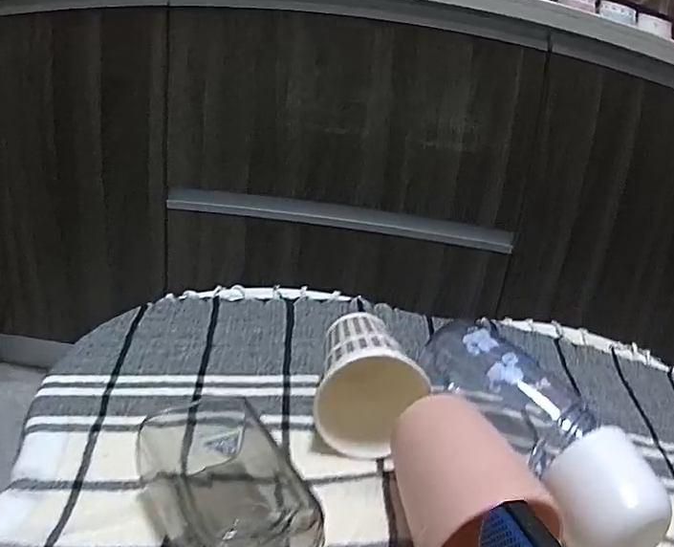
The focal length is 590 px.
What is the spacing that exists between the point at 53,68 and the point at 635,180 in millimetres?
992

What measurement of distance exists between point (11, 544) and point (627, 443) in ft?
1.13

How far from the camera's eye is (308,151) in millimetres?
927

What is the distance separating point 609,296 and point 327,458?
0.82 meters

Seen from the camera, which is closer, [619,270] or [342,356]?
[342,356]

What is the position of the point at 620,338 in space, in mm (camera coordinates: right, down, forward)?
(546, 107, 1028)

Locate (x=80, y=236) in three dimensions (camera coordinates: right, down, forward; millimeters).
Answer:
(-459, -74, 994)

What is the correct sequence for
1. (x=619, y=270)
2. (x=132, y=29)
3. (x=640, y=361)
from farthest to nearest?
(x=619, y=270) → (x=132, y=29) → (x=640, y=361)

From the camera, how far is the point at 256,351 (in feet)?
1.49

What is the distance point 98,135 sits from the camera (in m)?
0.92

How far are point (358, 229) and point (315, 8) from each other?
14.30 inches

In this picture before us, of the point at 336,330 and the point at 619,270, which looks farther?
the point at 619,270

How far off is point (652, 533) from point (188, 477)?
25.0 centimetres

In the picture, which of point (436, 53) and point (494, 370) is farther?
point (436, 53)

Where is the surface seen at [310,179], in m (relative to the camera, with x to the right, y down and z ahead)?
(-0.041, -0.152, 0.946)

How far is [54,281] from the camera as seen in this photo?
1.03 metres

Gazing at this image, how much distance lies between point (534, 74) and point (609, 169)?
20.4 cm

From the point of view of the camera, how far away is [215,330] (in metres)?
0.47

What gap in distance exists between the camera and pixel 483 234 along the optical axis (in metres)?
0.97

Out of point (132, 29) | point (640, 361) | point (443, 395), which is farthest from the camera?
point (132, 29)

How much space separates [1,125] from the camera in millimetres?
906

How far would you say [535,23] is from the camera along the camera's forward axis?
820mm

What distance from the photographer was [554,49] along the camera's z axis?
83.5cm
